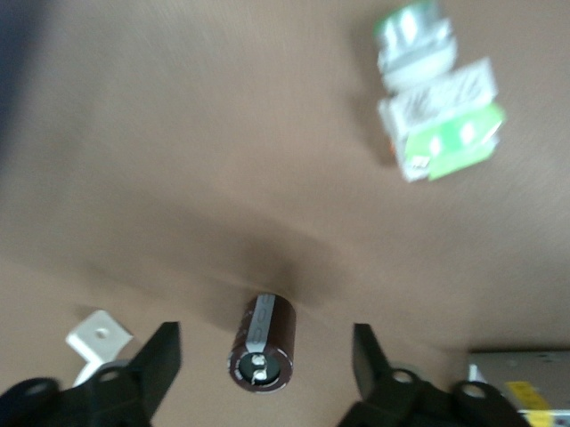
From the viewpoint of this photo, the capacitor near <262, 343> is 152 mm away.
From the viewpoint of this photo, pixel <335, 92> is 155 mm away.
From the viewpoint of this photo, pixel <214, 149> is 167 mm away.
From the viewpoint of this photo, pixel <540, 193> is 161 mm away.
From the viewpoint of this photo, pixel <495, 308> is 181 mm away.
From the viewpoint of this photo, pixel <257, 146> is 165 mm away.
